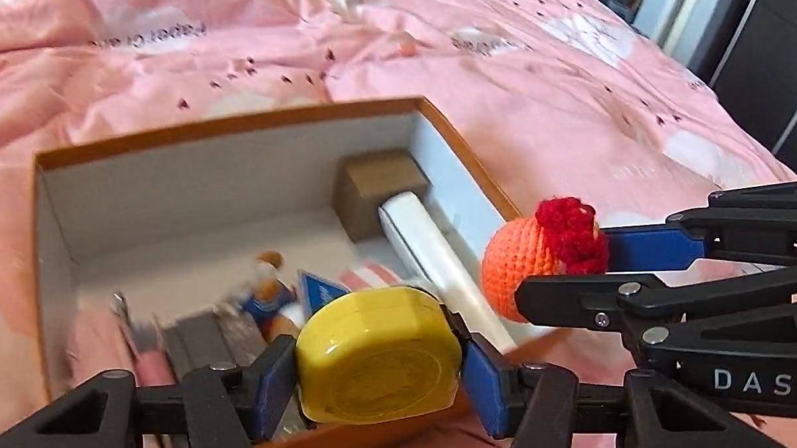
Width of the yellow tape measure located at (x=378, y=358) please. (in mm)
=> Maybe 45 mm.
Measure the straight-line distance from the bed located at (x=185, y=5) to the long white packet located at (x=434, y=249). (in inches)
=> Roughly 20.1 in in a straight line.
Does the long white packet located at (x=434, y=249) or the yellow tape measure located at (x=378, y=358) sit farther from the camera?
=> The long white packet is the more distant one.
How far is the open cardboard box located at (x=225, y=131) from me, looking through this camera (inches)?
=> 12.6 in.
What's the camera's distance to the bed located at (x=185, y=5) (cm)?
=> Roughly 59.5 cm from the viewpoint.
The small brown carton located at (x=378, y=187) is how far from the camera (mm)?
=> I'd say 381 mm.
